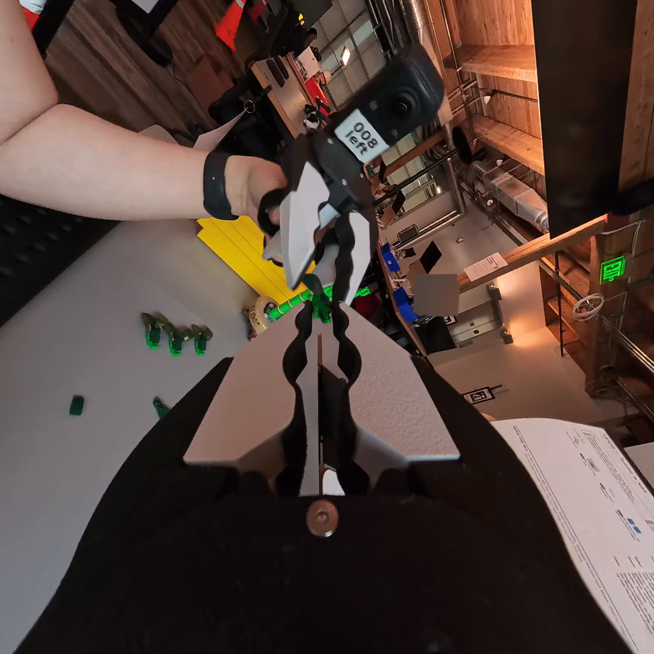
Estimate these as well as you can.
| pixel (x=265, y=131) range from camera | 1.693 metres |
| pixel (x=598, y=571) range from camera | 0.347 metres |
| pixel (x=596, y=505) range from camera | 0.399 metres |
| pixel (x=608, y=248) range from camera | 3.175 metres |
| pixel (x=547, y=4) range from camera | 1.885 metres |
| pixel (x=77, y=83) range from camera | 1.355 metres |
